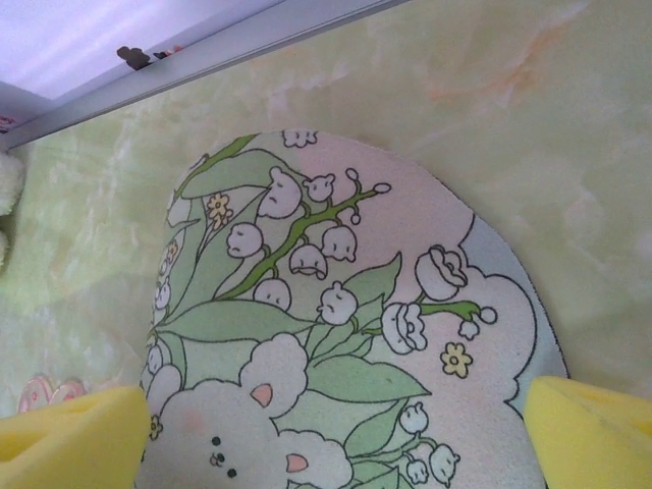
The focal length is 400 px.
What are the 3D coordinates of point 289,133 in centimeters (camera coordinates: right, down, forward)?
(-1.3, -3.6, 12.9)

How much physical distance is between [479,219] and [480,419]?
0.051 metres

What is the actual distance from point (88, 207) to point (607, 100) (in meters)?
0.292

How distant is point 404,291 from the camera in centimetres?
11.1

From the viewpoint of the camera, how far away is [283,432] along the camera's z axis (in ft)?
0.371

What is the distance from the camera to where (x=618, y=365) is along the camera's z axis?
8.7 centimetres

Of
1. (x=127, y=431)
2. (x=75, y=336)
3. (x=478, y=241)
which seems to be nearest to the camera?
(x=127, y=431)

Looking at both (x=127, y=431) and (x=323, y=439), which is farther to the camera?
(x=323, y=439)

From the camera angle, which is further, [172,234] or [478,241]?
[172,234]

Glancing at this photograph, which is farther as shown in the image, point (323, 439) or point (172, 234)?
point (172, 234)

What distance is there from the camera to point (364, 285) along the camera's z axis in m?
0.114

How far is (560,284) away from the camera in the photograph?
95mm

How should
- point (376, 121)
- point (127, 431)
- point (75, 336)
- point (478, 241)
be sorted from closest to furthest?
1. point (127, 431)
2. point (478, 241)
3. point (376, 121)
4. point (75, 336)

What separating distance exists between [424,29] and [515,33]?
2.9 cm

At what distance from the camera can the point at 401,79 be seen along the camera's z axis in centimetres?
12.9

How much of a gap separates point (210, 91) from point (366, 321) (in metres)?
0.146

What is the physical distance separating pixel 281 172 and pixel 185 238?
0.130ft

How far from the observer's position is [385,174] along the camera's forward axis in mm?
118

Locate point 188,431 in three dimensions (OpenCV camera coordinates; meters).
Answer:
(-0.042, 0.056, 0.119)

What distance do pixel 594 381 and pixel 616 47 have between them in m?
0.079

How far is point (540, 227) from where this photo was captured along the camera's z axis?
0.326 feet

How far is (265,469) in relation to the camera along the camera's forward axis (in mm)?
112

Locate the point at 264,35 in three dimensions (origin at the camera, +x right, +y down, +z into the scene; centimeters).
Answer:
(-3.0, -9.9, 18.5)
